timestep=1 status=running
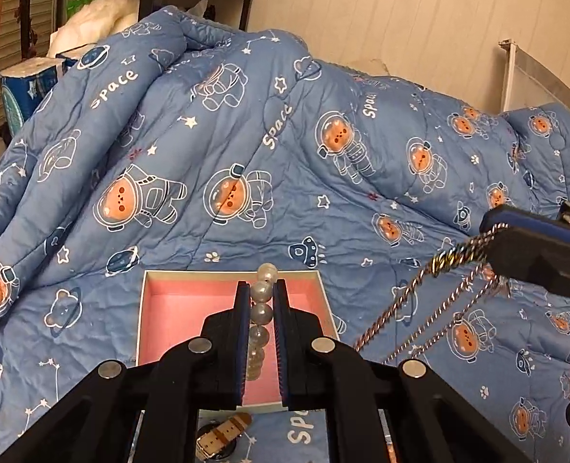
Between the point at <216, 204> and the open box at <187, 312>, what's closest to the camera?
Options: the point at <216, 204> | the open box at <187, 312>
the open box at <187, 312>
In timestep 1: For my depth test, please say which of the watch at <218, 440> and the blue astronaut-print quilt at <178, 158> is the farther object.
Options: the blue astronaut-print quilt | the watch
the blue astronaut-print quilt
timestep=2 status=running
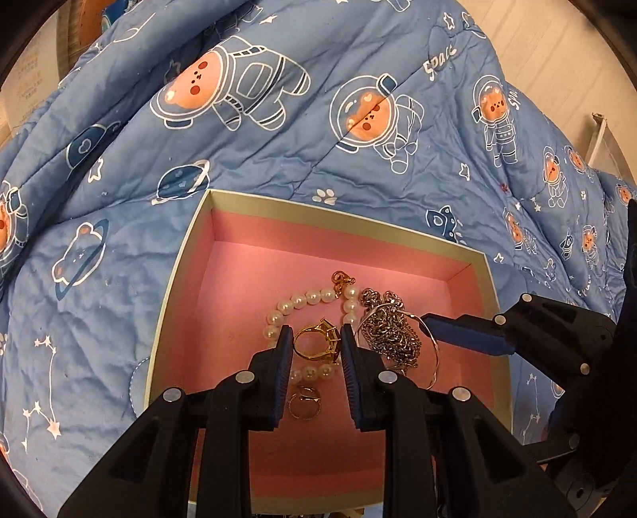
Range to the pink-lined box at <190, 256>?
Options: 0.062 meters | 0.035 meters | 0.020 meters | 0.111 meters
0.111 meters
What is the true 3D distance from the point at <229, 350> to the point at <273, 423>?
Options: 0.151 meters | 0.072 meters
0.072 meters
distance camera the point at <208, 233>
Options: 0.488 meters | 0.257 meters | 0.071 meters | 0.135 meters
0.135 meters
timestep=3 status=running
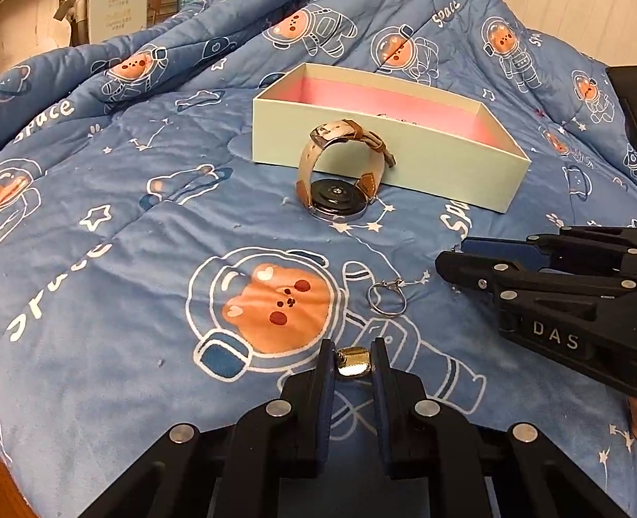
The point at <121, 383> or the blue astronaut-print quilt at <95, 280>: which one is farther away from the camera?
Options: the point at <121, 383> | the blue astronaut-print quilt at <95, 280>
the blue astronaut-print quilt at <95, 280>
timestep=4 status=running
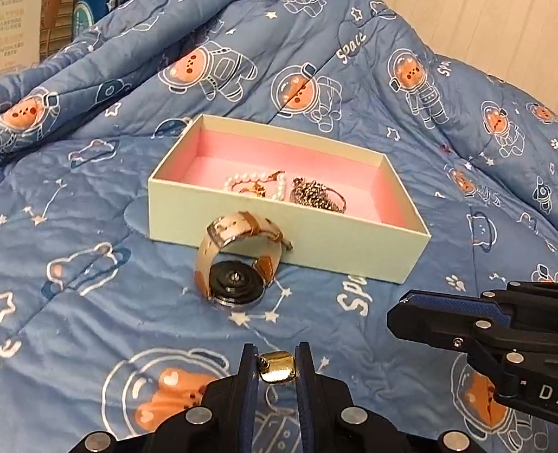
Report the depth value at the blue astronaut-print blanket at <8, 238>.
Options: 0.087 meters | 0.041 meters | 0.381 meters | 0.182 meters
0.182 meters
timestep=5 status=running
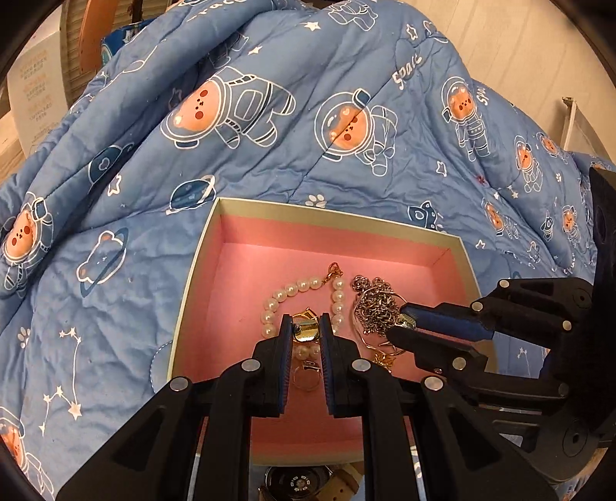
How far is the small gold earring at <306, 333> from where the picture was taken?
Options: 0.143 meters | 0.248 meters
0.143 meters
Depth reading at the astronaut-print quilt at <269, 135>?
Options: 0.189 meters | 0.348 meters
0.189 meters
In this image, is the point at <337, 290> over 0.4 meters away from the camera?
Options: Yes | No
No
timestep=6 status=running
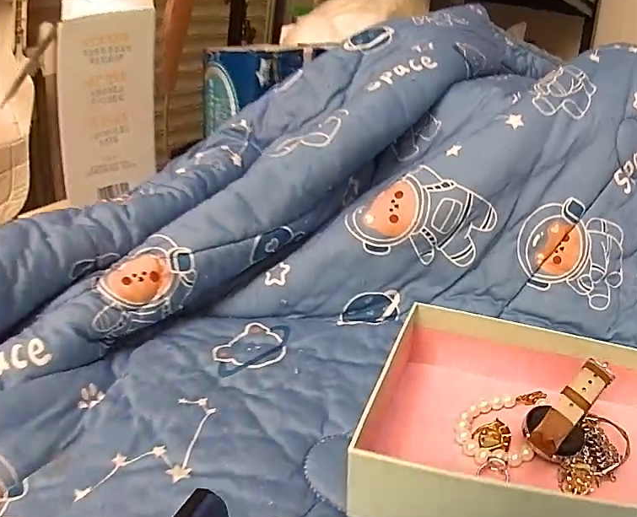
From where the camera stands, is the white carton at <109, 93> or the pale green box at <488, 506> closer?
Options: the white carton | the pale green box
the pale green box
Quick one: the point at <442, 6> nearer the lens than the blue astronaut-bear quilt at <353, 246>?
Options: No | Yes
No
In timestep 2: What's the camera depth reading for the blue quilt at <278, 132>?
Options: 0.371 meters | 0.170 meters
0.170 meters
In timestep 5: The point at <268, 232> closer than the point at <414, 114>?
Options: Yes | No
Yes
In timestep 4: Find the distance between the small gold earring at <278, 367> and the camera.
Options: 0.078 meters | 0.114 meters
0.114 meters
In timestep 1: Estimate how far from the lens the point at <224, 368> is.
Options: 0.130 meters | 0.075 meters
0.075 meters
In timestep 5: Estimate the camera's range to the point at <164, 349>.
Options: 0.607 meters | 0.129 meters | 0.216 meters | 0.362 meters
0.129 meters
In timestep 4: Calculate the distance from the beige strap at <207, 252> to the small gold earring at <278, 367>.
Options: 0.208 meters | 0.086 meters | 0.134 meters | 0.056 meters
0.086 meters
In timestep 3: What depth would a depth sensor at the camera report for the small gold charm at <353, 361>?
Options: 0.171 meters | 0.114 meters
0.114 meters
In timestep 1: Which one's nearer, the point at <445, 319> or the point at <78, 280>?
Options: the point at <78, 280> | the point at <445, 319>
the point at <78, 280>
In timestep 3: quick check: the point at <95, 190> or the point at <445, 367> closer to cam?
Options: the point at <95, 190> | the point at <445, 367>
the point at <445, 367>
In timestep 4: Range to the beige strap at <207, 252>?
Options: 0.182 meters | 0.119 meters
0.182 meters
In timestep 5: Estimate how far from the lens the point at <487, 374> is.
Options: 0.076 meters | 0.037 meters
0.076 meters
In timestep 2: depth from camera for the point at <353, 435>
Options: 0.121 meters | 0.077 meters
0.121 meters
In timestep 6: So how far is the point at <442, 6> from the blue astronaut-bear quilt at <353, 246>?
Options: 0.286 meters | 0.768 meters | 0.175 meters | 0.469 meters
0.469 meters
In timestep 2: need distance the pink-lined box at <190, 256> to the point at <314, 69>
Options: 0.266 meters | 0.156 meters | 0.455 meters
0.156 meters
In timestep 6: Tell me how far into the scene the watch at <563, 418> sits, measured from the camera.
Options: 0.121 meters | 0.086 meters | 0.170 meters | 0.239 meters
0.239 meters
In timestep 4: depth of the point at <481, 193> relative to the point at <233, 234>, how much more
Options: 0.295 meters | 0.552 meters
0.295 meters
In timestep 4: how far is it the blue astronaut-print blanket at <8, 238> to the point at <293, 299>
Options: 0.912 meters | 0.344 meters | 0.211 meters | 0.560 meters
0.211 meters
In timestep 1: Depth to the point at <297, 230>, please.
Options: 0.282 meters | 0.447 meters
0.447 meters
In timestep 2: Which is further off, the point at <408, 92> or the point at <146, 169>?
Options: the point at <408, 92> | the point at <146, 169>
the point at <408, 92>
